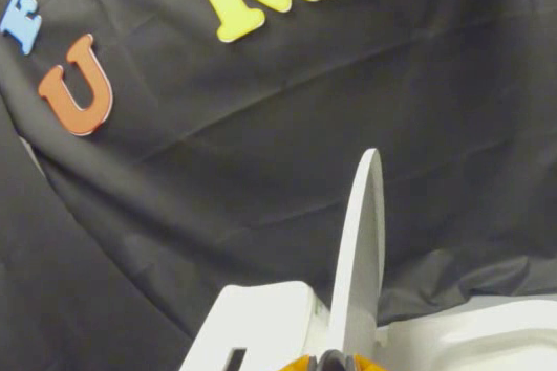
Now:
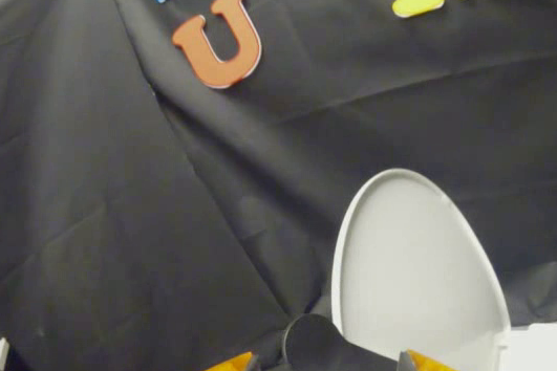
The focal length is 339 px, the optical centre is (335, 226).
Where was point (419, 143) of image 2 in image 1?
[267, 161]
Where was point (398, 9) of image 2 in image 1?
[222, 36]
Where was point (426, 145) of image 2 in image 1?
[275, 162]
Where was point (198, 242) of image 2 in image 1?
[93, 284]
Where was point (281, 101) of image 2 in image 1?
[138, 140]
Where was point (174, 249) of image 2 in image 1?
[74, 294]
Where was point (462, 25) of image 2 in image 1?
[286, 39]
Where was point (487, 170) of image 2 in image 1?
[336, 176]
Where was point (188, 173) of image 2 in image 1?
[71, 219]
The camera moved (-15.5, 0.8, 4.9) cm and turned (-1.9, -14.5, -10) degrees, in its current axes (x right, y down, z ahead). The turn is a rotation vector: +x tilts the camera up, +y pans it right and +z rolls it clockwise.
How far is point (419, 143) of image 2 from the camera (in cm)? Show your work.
Same point in image 1: (267, 161)
Lens distortion: too large to triangulate
Depth by eye ~ 90.5 cm
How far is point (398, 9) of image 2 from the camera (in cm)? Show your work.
Same point in image 1: (222, 36)
Lens distortion: too large to triangulate
Depth by eye ~ 65.9 cm
